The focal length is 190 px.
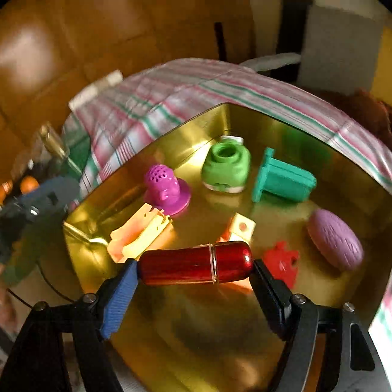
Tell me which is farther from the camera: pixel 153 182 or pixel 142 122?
pixel 142 122

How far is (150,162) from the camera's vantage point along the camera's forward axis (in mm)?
222

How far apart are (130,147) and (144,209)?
0.523 feet

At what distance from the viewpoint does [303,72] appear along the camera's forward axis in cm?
65.4

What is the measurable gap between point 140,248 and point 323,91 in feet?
3.20

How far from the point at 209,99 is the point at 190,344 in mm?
406

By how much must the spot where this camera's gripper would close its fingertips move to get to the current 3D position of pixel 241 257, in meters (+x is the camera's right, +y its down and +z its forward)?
(0.026, -0.012, -0.026)

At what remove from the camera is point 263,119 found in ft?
0.71

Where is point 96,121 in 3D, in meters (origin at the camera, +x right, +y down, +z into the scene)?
(-0.262, -0.204, 0.417)

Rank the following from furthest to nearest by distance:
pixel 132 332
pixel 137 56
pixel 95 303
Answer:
pixel 137 56, pixel 132 332, pixel 95 303

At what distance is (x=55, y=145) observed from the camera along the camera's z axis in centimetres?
32.3

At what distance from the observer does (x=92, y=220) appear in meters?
0.20

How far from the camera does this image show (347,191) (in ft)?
0.55

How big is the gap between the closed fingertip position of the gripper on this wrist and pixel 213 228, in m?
0.07

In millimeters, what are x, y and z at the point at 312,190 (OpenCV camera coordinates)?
(138, -9, 190)

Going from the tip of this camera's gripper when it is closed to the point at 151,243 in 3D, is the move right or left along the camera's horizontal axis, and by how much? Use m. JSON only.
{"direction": "left", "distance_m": 0.047}

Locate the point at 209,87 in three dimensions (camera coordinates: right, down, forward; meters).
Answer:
(0.032, -0.261, 0.392)

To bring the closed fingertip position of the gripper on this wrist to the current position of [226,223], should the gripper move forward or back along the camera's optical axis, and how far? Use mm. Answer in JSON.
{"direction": "forward", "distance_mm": 63}

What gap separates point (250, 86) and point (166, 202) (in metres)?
0.35

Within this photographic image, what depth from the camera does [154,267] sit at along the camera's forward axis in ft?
0.34

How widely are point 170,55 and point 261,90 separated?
2.258ft

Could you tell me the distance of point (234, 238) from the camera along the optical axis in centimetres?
15.4

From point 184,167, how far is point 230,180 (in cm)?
8.5

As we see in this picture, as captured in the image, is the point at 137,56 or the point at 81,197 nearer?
the point at 81,197

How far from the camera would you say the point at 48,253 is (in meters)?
0.21

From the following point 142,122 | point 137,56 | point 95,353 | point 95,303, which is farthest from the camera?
point 137,56

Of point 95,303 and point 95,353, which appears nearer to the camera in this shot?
point 95,353
